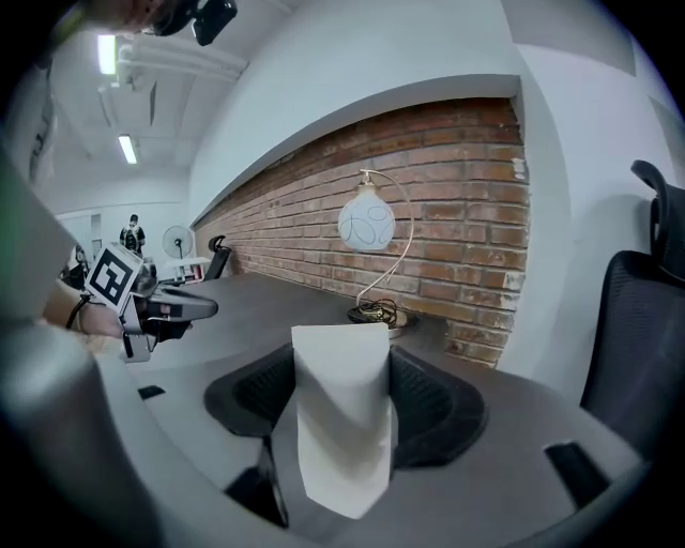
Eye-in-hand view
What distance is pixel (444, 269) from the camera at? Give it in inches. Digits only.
17.2
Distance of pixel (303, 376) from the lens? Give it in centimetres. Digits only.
8.6
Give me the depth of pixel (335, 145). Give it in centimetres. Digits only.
57.0
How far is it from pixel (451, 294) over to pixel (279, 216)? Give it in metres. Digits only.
0.898
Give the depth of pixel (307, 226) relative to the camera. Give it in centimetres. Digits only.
74.1
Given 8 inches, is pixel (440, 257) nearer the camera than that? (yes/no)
No.
